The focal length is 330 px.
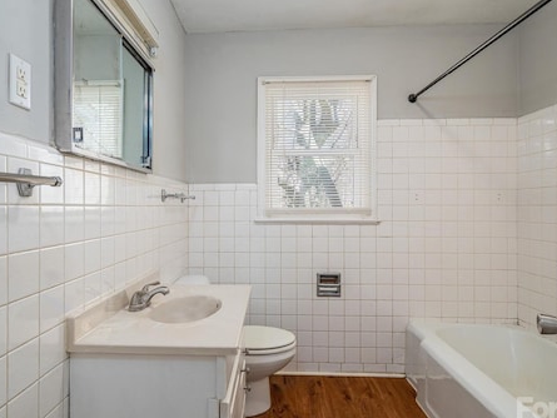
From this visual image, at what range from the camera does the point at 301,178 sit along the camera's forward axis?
2450 millimetres

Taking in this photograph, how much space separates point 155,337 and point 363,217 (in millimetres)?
1765

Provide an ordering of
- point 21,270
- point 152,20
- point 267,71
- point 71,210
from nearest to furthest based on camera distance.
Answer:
point 21,270
point 71,210
point 152,20
point 267,71

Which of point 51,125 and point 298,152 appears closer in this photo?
point 51,125

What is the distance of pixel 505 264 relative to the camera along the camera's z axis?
2484mm

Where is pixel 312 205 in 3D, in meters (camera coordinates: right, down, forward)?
(0.23, -0.03, 2.44)

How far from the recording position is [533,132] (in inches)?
91.5

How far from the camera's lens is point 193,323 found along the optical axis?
1.19 meters

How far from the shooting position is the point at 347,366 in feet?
7.95

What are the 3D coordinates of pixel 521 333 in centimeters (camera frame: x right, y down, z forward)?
(155, 80, 232)

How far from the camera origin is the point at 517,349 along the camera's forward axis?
2.30 meters

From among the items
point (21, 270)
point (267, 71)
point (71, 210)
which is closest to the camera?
point (21, 270)

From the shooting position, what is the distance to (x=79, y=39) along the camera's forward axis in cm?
96

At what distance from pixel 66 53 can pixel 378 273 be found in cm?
222

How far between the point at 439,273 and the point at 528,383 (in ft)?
2.49

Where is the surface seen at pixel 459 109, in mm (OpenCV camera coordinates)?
(1265, -708, 2473)

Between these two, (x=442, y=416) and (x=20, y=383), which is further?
(x=442, y=416)

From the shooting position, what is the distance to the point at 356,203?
247 centimetres

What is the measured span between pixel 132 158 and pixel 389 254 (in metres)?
1.85

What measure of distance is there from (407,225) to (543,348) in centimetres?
103

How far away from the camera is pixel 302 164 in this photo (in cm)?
245

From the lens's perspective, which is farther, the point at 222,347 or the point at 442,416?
the point at 442,416

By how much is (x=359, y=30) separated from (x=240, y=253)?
183 centimetres
